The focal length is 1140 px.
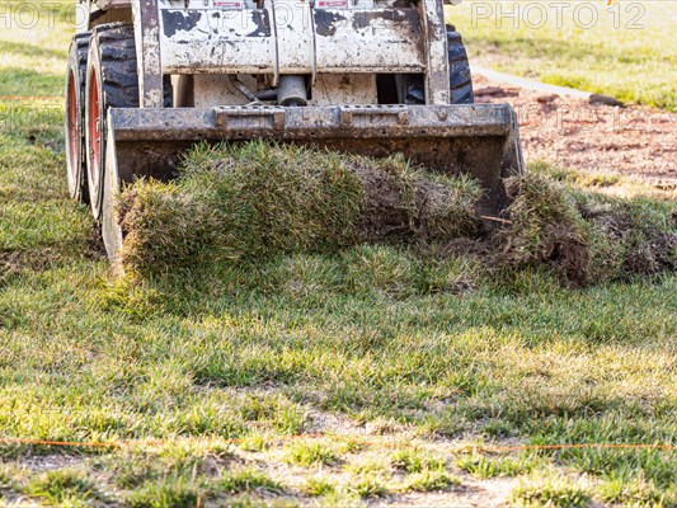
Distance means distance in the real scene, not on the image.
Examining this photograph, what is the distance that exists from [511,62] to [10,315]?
11.8 metres

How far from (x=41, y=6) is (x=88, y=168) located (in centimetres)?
1644

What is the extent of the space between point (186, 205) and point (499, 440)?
2.22m

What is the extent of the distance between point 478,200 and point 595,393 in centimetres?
211

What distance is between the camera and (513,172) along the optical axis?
6.54 meters

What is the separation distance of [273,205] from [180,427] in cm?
205

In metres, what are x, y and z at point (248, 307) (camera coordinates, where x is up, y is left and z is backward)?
(-0.27, 0.45, -5.72)

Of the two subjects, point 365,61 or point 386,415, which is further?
point 365,61

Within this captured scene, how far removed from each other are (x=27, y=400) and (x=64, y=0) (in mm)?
20783

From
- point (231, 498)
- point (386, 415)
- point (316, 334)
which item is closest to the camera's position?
point (231, 498)

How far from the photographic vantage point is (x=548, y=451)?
4205 mm

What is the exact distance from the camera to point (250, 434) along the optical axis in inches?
168

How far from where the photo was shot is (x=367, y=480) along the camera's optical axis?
390 centimetres

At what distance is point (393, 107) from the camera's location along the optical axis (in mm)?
6487

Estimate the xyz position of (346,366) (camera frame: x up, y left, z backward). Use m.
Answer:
(-0.49, -0.03, -4.95)

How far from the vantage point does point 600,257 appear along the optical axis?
20.8ft

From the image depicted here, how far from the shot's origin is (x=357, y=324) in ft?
18.1

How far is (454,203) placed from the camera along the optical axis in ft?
21.0

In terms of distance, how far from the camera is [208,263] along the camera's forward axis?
5959 millimetres

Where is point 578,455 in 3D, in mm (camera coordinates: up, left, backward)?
(-729, -869, -4138)

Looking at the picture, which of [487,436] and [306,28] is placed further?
[306,28]

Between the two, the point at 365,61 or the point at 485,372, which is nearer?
the point at 485,372

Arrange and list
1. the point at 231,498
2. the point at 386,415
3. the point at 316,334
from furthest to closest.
the point at 316,334 → the point at 386,415 → the point at 231,498
